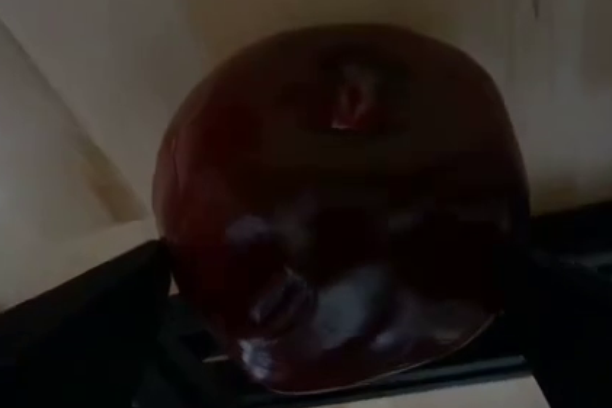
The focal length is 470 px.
With depth held fixed, what translation aligns the gripper with the dark red apple?
[1] left by 0.2 centimetres; up by 2.6 centimetres
[2] left by 0.2 centimetres; down by 2.6 centimetres
[1] left by 0.2 centimetres; up by 2.6 centimetres

